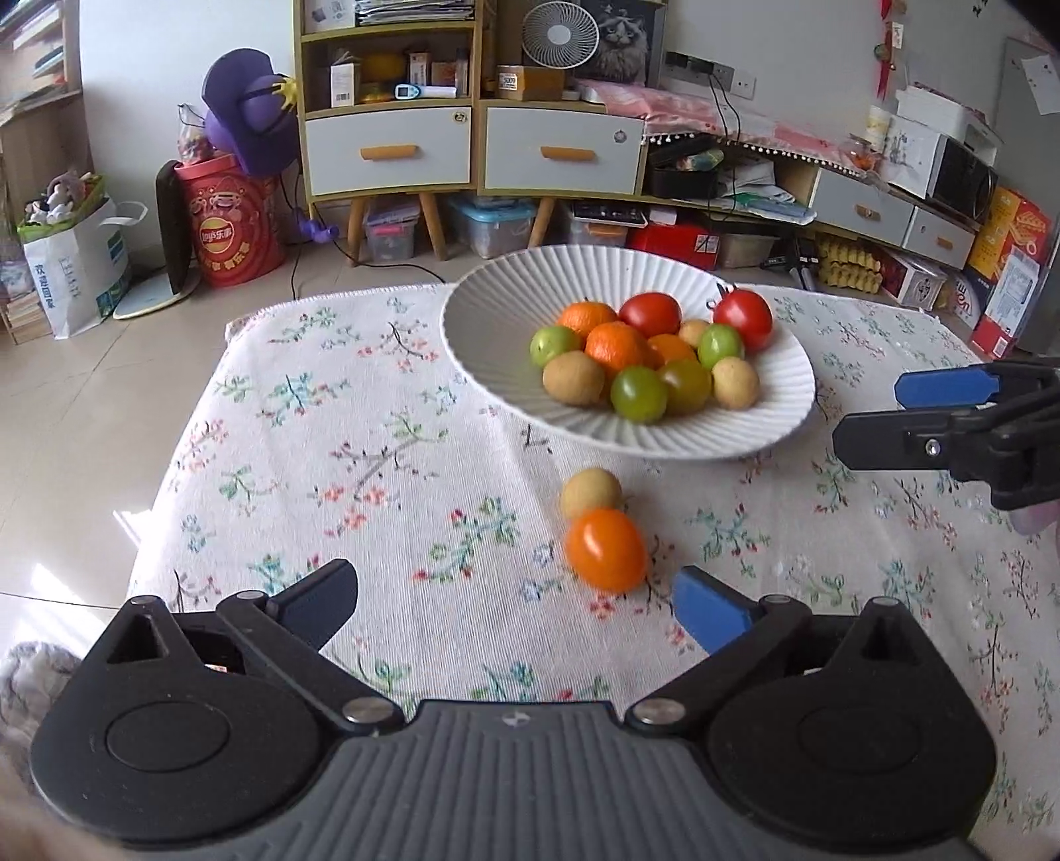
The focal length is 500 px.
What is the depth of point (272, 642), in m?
0.07
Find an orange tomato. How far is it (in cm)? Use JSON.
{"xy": [606, 550], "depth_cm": 17.9}
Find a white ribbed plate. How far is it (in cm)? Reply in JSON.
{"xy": [503, 310], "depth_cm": 28.2}
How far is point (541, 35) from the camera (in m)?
0.83
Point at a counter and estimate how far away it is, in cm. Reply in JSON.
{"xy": [317, 423], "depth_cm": 25.2}
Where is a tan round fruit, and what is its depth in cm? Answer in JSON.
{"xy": [589, 494], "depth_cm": 20.3}
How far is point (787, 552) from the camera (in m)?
0.20
